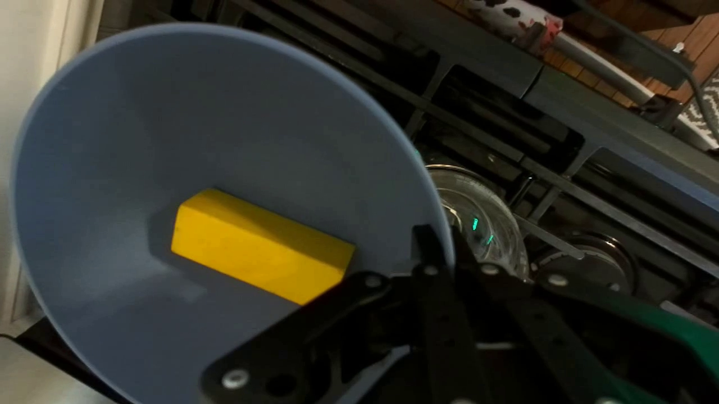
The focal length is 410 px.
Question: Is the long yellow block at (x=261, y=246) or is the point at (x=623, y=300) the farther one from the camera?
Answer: long yellow block at (x=261, y=246)

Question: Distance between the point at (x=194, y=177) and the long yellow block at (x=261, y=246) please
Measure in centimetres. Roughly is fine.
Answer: 5

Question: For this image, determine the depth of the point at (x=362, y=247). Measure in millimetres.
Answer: 224

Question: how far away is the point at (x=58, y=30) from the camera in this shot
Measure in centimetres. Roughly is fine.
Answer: 45

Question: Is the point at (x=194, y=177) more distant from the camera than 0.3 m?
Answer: no

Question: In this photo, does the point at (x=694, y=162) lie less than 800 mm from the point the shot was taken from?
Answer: yes

